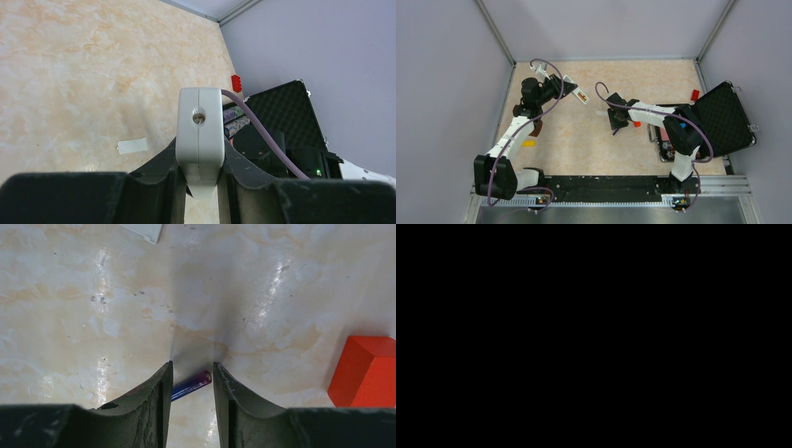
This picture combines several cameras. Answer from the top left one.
> The remote control near (200, 135) — how wide is it in reality, in mm?
21 mm
